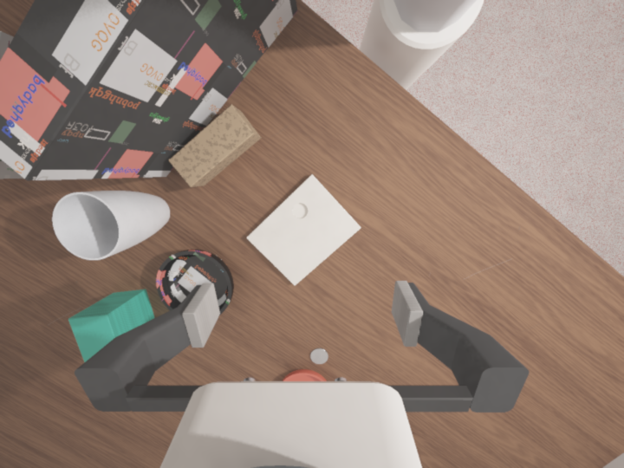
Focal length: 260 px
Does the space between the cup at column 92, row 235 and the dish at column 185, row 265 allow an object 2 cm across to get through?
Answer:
yes
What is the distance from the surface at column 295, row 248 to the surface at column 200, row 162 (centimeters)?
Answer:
approximately 13 cm
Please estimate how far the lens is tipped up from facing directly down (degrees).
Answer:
approximately 13°
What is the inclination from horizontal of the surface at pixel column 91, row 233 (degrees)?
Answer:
approximately 87°
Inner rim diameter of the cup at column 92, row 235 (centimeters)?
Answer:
approximately 5 cm
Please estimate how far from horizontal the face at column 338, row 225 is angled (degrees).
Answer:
approximately 0°
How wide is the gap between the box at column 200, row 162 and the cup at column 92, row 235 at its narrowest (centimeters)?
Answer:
approximately 4 cm
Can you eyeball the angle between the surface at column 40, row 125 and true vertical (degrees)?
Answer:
approximately 90°
